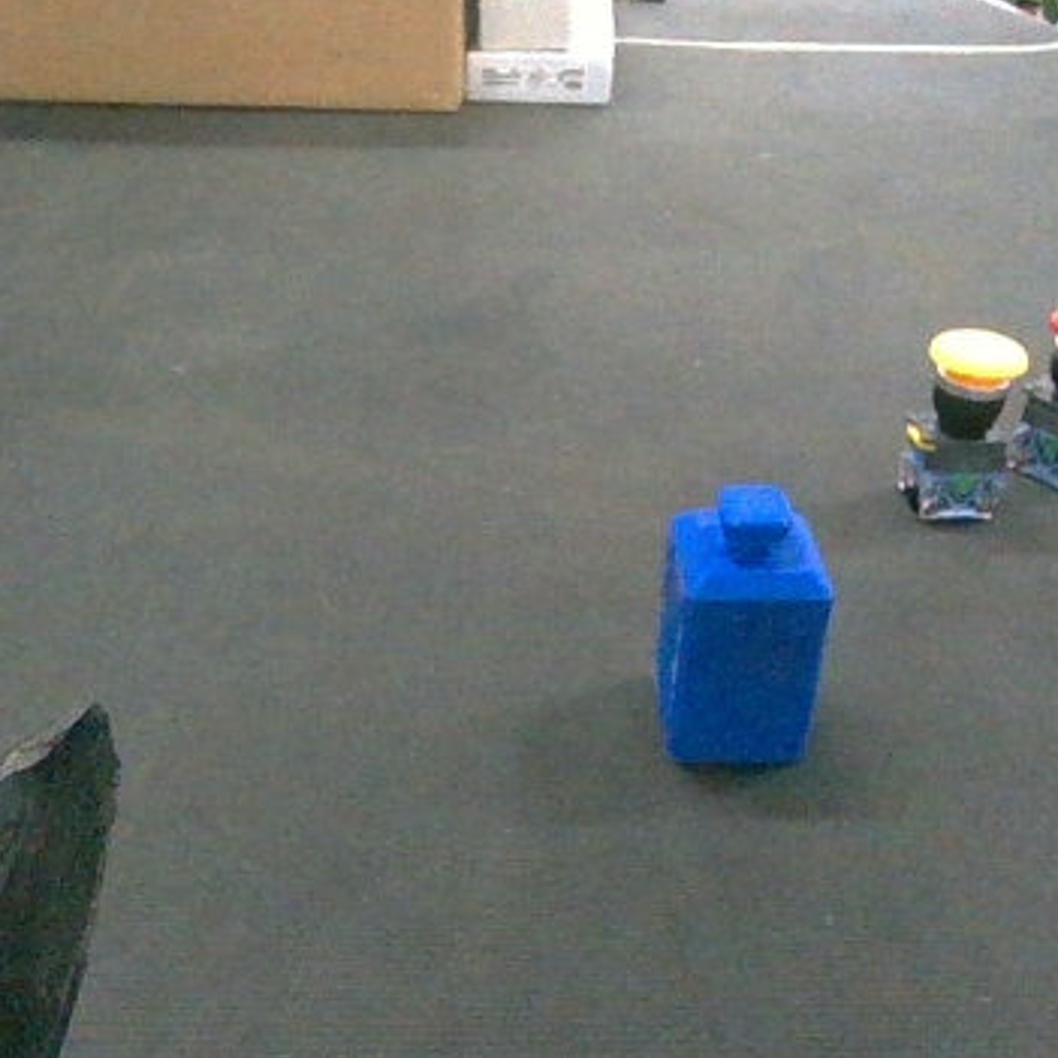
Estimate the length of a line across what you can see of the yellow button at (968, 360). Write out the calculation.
Actual span ≈ 3.8 cm
Endpoints: (932, 360), (1026, 360)
Span in pixels = 1026 − 932 = 94 px
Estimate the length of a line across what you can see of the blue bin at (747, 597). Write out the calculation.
Actual span ≈ 9.5 cm
Endpoints: (734, 765), (757, 485)
Span in pixels = √((757 − 734)² + (765 − 485)²) = 281 px
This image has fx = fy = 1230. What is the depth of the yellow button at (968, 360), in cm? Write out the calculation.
Depth = focal length × actual span ÷ span in pixels = 1230 × 3.8 ÷ 94 = 49.7 cm
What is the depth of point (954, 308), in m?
0.760
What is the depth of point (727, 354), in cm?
69.3
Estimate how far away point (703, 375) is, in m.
0.667
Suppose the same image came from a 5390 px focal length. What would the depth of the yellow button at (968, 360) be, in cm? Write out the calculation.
Depth = focal length × actual span ÷ span in pixels = 5390 × 3.8 ÷ 94 = 217.9 cm
